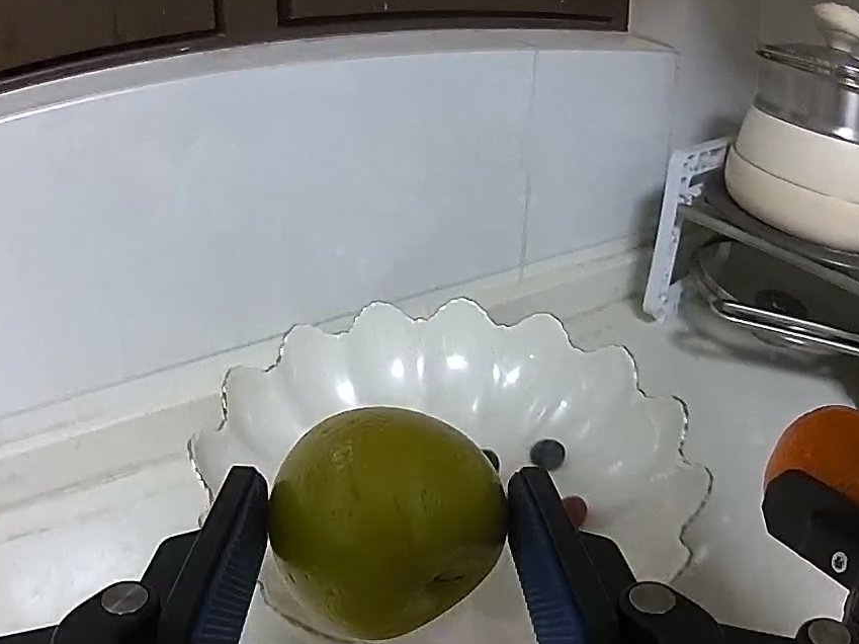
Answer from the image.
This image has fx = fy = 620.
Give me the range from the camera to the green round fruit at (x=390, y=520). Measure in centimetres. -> 10.3 centimetres
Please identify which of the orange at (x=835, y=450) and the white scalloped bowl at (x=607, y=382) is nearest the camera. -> the orange
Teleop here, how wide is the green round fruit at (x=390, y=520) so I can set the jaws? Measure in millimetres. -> 45 millimetres
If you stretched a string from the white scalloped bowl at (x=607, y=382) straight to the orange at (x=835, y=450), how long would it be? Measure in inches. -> 10.4 inches
